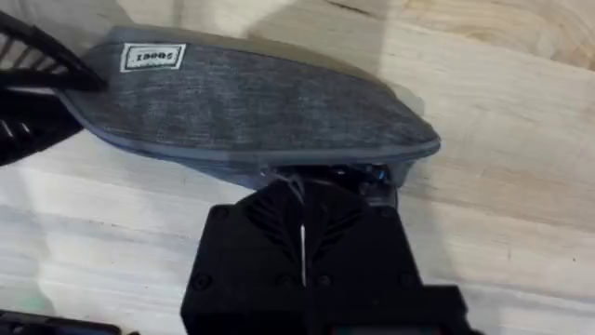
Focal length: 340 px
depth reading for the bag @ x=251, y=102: 20.1 cm
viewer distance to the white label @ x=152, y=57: 21.5 cm
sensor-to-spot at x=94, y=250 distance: 33.3 cm
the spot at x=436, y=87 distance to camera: 25.6 cm
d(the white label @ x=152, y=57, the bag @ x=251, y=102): 7.3 cm
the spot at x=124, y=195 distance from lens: 30.2 cm
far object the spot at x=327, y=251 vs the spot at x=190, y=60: the spot at x=190, y=60
